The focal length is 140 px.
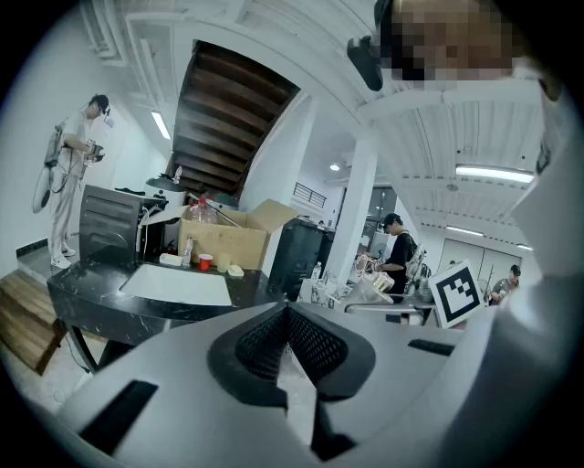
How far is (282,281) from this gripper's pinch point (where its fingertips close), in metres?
1.387

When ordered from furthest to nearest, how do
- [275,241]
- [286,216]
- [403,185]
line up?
[403,185] > [275,241] > [286,216]

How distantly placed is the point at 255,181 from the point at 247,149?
54.9 centimetres

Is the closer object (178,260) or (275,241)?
(178,260)

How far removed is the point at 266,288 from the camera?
73.4 cm

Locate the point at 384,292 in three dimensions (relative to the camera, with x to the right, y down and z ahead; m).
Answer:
(0.150, 0.095, 0.187)

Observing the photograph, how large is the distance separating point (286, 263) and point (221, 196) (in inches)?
47.05

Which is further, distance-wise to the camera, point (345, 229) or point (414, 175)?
point (414, 175)

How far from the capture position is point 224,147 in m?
1.777

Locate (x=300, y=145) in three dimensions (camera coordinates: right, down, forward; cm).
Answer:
(8.8, -84.8, 119.6)

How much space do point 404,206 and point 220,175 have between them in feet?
15.388

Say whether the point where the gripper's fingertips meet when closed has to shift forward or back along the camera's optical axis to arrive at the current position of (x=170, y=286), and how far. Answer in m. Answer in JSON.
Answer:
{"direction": "forward", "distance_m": 0.334}

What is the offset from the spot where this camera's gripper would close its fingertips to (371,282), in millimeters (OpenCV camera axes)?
(119, 24, 83)

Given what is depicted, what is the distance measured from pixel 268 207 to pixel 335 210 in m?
5.785

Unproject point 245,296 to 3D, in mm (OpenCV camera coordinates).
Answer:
(-211, 292, 590)

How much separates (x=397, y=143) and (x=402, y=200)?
2.029 meters

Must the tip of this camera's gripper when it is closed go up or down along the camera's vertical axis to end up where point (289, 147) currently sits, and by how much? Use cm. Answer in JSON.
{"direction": "up", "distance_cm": 96.1}

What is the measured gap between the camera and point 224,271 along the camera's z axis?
766mm

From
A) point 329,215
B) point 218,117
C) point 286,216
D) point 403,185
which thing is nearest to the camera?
point 286,216

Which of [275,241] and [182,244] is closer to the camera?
[182,244]

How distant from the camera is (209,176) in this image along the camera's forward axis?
226.4cm

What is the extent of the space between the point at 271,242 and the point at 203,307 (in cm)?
84.0

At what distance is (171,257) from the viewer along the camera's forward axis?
2.050 ft

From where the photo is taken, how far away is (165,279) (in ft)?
1.554

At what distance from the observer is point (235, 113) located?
4.485 feet

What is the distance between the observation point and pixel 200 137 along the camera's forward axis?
1.550 meters

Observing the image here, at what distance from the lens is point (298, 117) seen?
1.312 meters
